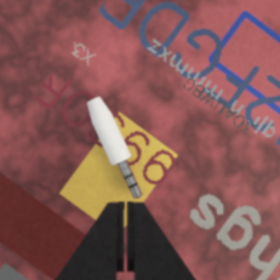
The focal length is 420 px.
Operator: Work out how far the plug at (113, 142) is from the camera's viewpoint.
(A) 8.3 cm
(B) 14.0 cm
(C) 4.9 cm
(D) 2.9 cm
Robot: (B)
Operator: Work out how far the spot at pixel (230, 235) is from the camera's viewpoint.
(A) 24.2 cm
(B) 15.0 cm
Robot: (B)
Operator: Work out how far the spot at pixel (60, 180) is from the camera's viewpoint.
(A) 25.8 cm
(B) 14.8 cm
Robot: (B)
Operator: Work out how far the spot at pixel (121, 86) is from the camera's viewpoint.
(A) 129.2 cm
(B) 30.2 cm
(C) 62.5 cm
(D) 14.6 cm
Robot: (D)
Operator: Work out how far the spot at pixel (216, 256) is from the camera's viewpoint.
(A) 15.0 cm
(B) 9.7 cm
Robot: (A)
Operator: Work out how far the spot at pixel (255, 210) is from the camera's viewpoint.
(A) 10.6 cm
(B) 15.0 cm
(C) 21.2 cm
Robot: (B)
